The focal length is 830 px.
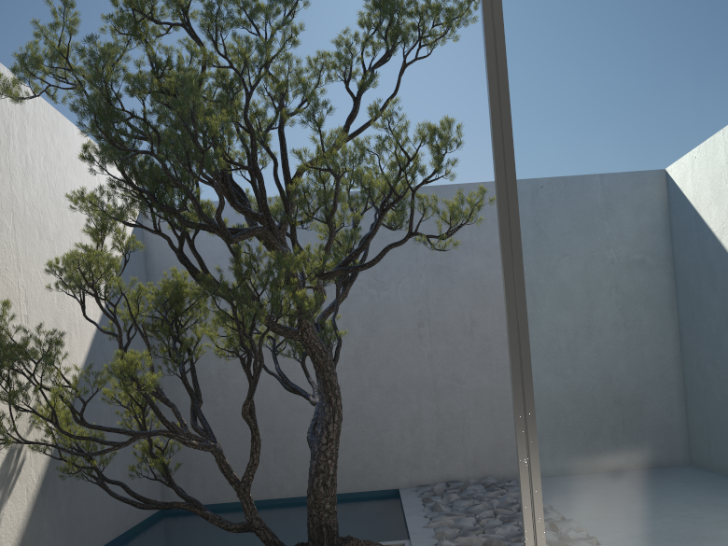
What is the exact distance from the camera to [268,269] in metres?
4.16

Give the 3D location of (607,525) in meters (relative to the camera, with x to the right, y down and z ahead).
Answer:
(0.50, 0.52, 1.65)

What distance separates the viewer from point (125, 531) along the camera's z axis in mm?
6250

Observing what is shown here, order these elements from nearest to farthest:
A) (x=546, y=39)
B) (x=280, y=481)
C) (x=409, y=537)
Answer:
(x=546, y=39) → (x=409, y=537) → (x=280, y=481)

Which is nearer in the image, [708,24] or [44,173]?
[708,24]

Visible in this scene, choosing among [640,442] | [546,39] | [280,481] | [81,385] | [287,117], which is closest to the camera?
[640,442]

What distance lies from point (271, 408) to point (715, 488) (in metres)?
6.09

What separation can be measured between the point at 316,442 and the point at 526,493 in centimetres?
296

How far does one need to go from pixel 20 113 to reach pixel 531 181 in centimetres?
425

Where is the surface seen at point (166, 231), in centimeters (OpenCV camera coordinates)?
(-180, -37, 769)

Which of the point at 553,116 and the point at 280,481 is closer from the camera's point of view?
the point at 553,116

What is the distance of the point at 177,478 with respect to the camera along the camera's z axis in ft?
24.3

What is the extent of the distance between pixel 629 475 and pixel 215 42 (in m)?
2.91

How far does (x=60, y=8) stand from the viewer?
4.14 metres

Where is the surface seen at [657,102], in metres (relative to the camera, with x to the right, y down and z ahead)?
(0.62, -0.36, 1.75)

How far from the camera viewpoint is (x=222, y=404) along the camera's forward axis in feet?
24.6

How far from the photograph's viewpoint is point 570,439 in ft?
5.47

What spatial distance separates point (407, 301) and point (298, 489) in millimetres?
1983

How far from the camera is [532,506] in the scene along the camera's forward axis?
1.64 metres

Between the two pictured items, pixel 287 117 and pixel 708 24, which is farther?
pixel 287 117

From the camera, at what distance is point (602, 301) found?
1.70 m

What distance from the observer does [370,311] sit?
7.58 meters

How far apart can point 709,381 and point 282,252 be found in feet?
8.85
